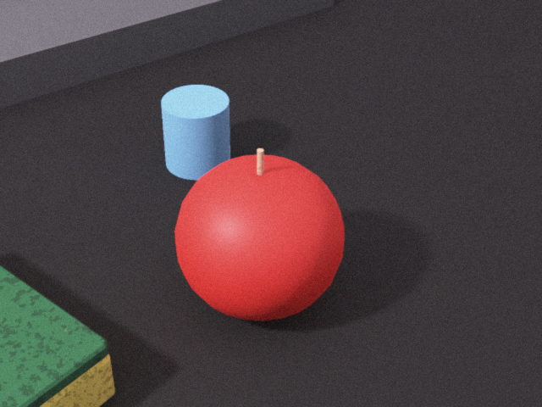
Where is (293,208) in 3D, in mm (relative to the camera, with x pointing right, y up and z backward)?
(8, -2, -297)

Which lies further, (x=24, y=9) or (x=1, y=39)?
(x=24, y=9)

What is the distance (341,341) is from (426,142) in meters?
0.153

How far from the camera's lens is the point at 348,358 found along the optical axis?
315 mm

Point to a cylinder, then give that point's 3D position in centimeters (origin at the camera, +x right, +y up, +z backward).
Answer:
(196, 130), at (-3.5, 3.5, -39.0)

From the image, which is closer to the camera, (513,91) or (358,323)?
(358,323)

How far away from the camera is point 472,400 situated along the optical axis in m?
0.299

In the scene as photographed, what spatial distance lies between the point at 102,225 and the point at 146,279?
0.044 meters

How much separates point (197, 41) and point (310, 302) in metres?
0.258

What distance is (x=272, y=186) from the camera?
30.1 centimetres

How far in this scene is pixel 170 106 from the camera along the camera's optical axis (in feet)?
1.296

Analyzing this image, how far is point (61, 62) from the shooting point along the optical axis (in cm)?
47.0

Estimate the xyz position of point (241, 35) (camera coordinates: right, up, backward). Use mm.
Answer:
(-19, 109, -539)

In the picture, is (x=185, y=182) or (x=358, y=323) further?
(x=185, y=182)

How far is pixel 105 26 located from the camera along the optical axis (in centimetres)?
54.0

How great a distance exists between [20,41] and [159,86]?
0.106m

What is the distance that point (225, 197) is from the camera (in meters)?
0.299

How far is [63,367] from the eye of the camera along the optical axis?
10.76 inches
